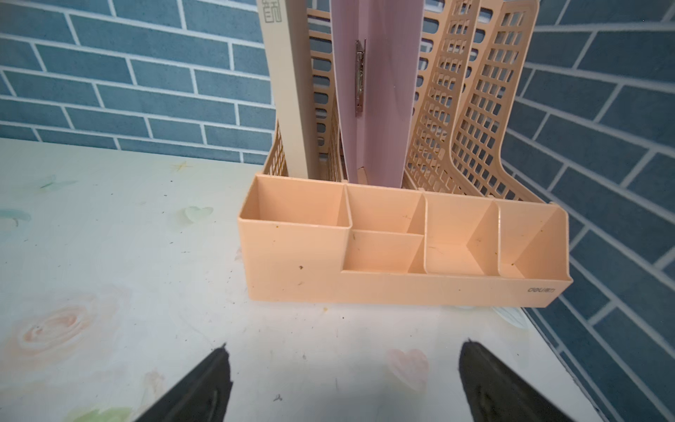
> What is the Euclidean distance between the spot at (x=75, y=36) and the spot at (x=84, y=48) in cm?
around 1.4 cm
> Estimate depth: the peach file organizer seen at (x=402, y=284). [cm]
around 22.3 cm
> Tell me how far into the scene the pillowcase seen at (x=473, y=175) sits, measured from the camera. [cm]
I don't see any pillowcase in this image.
